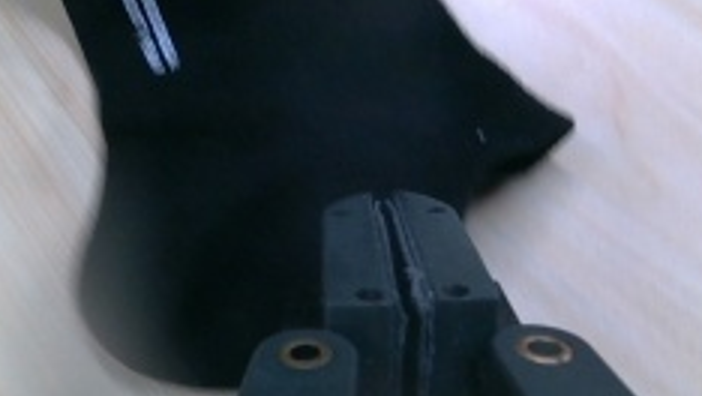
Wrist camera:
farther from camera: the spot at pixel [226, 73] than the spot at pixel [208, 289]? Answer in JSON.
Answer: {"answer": true}
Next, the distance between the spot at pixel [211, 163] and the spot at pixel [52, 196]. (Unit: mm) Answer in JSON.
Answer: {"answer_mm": 39}
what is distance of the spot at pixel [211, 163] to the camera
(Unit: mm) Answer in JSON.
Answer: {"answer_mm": 128}
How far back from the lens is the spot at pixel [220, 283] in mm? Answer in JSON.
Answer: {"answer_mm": 112}
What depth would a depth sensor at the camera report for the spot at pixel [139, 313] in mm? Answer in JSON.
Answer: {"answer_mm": 116}
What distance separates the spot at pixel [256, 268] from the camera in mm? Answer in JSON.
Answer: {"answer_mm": 115}
